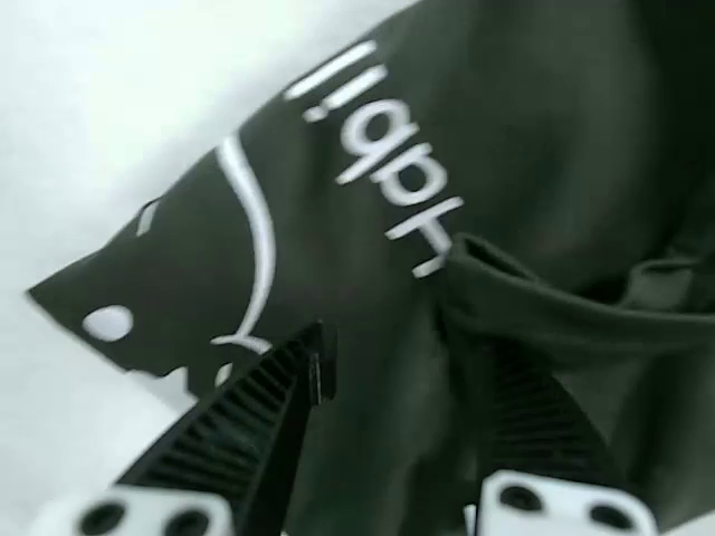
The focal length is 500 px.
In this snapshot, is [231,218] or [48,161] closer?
[231,218]

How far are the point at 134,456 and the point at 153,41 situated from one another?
0.437 ft

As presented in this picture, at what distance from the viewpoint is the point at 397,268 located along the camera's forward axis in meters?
0.123

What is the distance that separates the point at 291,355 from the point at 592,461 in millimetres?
63

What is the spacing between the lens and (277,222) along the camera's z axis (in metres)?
0.114

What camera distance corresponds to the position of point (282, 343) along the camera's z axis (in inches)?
4.62

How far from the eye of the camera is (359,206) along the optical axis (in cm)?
11.5

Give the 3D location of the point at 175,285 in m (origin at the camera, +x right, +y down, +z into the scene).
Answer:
(-0.043, 0.004, 0.121)

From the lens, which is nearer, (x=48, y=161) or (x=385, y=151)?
(x=385, y=151)

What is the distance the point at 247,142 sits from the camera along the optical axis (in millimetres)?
106

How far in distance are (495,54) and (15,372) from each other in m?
0.169

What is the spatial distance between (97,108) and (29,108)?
0.018 m

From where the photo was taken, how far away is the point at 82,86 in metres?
0.128

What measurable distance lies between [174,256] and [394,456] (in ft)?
0.271

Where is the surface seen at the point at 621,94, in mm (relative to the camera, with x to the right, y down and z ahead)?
(57, -37, 109)

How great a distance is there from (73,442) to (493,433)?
0.150 meters

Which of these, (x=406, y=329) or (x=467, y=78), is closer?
(x=467, y=78)

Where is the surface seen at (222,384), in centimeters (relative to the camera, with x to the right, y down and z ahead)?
(-2.7, 2.4, 10.2)

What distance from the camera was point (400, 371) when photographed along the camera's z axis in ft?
0.444

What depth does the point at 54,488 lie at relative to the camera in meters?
0.182

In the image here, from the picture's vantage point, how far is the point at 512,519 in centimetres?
7.0
